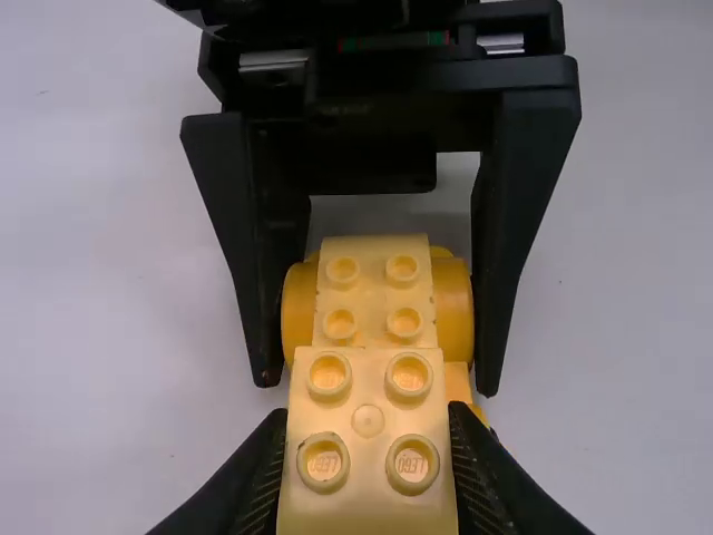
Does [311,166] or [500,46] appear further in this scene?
[311,166]

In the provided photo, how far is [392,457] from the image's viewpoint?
0.262ft

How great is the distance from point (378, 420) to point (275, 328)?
5.3 cm

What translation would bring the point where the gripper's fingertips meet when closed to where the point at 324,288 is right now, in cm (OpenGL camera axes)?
(-1.2, 3.0, -2.3)

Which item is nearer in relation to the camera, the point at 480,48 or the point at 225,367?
the point at 480,48

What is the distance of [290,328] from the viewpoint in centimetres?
12.5

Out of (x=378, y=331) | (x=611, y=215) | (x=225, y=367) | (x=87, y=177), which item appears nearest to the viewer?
(x=378, y=331)

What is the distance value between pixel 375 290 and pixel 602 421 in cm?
8.5

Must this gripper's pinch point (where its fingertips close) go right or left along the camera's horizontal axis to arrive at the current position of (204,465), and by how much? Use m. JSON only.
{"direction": "left", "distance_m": 0.050}

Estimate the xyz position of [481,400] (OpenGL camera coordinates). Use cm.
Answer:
(3.7, -4.2, -14.0)

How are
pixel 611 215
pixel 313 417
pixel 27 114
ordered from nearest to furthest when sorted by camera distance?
1. pixel 313 417
2. pixel 611 215
3. pixel 27 114

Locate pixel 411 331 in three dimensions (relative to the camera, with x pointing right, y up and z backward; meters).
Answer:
(0.011, -0.015, -0.106)

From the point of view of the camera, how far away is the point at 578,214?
0.182 m

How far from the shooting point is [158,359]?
6.01 inches

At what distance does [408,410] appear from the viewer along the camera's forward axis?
88 millimetres

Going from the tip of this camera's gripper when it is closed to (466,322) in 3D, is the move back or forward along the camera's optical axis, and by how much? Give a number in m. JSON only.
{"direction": "forward", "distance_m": 0.025}

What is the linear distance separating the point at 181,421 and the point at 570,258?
0.502ft

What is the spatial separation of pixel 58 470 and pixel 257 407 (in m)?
0.063

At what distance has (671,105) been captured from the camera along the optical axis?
0.220 m

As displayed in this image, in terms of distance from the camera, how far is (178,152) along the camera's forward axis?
215 mm

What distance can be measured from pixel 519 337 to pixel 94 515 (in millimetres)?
144

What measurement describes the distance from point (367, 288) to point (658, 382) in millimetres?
103

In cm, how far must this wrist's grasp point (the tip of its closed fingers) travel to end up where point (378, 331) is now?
2.4

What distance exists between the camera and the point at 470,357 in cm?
12.4

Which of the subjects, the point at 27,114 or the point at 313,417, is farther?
the point at 27,114

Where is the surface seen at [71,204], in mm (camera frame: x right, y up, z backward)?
(-135, 31, -198)

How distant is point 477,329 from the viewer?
12.1cm
